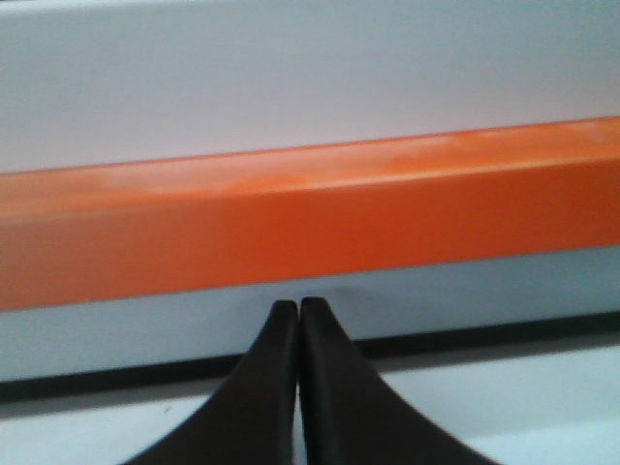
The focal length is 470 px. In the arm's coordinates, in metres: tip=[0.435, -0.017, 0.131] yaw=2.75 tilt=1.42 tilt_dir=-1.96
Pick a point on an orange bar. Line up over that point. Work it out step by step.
Orange bar: at (93, 232)
Spot straight below the gripper: (302, 332)
Gap right in the image ≈ -0.042 m
Gap up in the image ≈ -0.006 m (measured in the arm's xy plane; from this camera angle, the point appears above the landing spot)
Image right, in the arm's axes = (cos(yaw), sin(yaw)) = (cos(2.75), sin(2.75)) = (-0.924, 0.382)
Image up, in the arm's axes = (-sin(yaw), cos(yaw)) = (-0.382, -0.924)
Move = gap right × image right + gap up × image up = -0.042 × (-0.924, 0.382) + (-0.006) × (-0.382, -0.924) = (0.041, -0.011) m
New position = tip + move = (0.435, -0.017) + (0.041, -0.011) = (0.476, -0.028) m
Distance to move = √(0.041² + (-0.011)²) = 0.042 m
Lined up before moving (within 0.02 m)? 0.042 ≥ 0.02, so no
